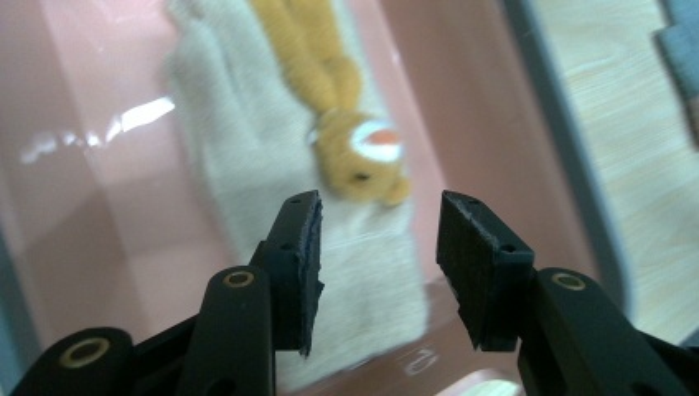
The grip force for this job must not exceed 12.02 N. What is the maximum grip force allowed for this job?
The maximum grip force allowed is 12.02 N.

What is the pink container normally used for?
It is normally used for holding or storing items.

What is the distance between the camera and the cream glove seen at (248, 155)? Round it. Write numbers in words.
Six inches.

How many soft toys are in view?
Just one

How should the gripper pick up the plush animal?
Close gently around its body or head so the soft fabric isn't torn or pulled.

